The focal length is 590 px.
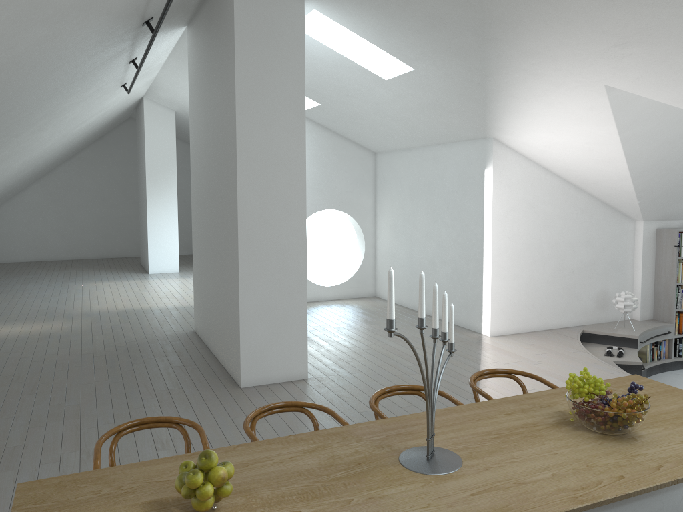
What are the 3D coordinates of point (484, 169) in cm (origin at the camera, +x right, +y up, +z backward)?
(189, 91, -780)

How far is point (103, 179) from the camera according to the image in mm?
17236

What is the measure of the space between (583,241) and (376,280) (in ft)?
12.4

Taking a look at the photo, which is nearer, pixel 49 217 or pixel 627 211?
pixel 627 211

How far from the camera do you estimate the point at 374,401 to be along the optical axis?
11.5 feet

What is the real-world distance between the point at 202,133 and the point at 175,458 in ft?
17.3

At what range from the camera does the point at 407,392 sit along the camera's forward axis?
12.0 feet

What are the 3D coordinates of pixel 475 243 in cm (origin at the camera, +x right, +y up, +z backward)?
(183, -6, -804)

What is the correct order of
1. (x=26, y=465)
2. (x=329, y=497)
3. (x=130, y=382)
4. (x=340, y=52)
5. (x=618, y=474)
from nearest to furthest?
(x=329, y=497), (x=618, y=474), (x=26, y=465), (x=130, y=382), (x=340, y=52)

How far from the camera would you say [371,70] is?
7.02m

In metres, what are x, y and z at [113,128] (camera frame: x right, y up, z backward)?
(-6.64, 3.21, -17.24)

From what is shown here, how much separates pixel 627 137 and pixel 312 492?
548 centimetres

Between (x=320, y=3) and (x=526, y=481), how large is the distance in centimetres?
487

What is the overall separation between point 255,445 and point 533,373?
14.4 ft

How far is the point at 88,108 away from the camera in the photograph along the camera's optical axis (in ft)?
30.2

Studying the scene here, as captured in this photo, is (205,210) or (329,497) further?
(205,210)

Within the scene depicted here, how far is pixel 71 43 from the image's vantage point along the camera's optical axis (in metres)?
4.74

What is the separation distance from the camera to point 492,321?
25.7 ft

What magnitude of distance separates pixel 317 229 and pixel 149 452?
13490 mm

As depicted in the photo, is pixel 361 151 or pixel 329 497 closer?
pixel 329 497

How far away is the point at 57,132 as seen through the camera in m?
9.44

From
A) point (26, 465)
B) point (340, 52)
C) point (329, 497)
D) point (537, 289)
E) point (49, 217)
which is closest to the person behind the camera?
point (329, 497)

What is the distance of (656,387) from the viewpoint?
3381 millimetres
